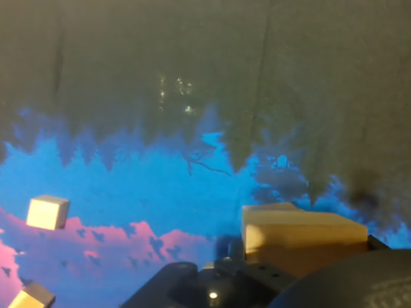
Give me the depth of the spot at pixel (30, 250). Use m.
Approximately 0.459 metres
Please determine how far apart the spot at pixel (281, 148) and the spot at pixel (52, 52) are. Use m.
Approximately 0.281 metres
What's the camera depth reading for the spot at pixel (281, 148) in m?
Approximately 0.450 metres
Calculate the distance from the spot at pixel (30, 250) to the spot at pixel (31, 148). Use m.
Approximately 0.116 metres
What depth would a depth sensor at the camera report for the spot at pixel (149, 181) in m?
Approximately 0.455 metres
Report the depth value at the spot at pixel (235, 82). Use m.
Approximately 0.450 metres
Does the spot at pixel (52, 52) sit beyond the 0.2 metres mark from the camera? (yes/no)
Yes
